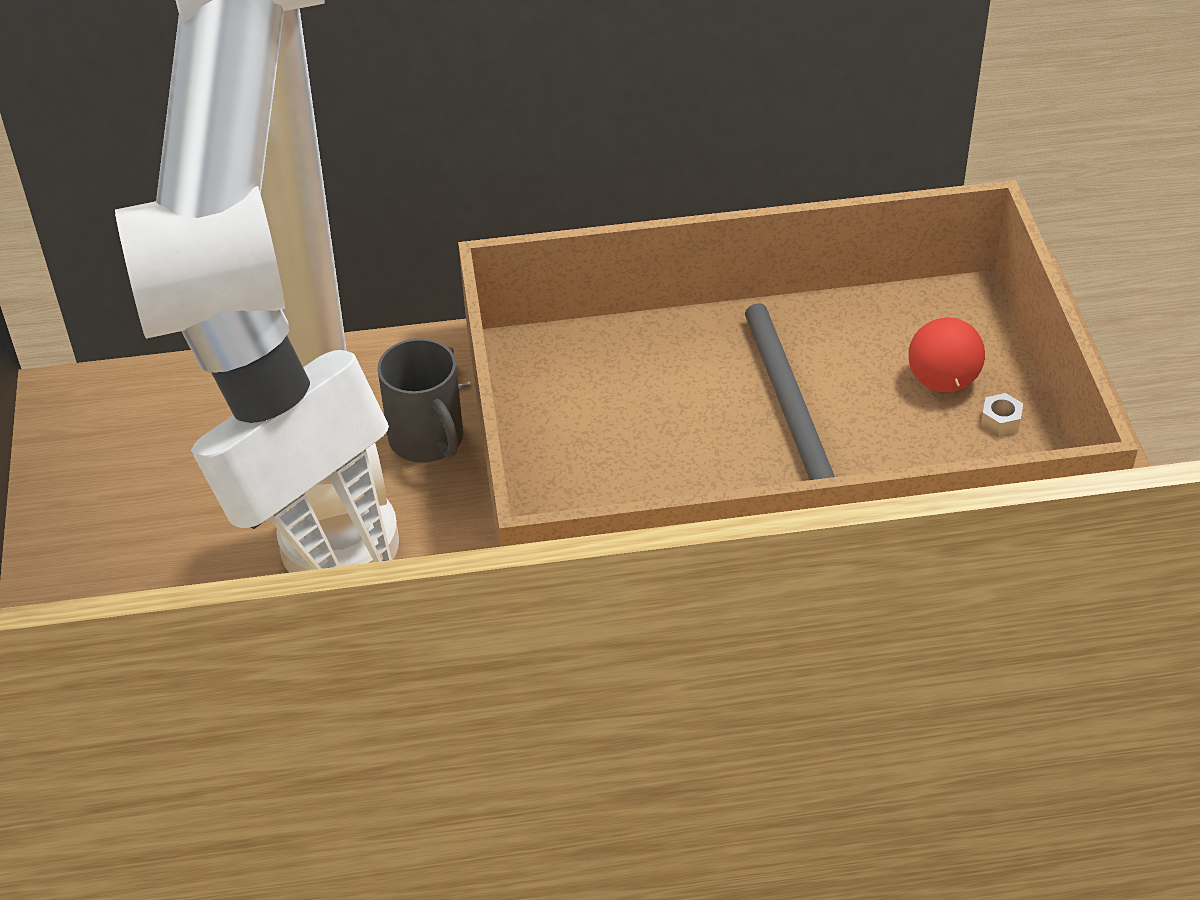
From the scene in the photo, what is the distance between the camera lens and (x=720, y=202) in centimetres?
253.2

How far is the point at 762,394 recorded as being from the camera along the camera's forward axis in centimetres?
205.7

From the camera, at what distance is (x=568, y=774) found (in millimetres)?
1577

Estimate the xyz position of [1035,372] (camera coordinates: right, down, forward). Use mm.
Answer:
(459, -82, 2069)

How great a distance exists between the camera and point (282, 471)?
1.386 meters

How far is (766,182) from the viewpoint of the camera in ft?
8.263

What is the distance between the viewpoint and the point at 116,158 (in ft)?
7.705

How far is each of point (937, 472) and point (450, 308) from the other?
3.136 feet

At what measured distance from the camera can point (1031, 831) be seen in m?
1.746

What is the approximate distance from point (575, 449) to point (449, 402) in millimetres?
141

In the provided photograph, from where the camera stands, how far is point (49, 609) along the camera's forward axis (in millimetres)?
1363

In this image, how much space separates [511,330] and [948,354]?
472mm

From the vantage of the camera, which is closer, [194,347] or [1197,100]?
[194,347]

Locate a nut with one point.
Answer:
(1002, 407)

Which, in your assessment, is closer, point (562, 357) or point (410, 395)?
point (410, 395)

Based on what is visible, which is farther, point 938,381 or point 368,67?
point 368,67

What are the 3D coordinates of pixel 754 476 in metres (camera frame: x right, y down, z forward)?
(0.156, 0.027, 1.978)

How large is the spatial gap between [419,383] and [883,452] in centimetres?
48.1
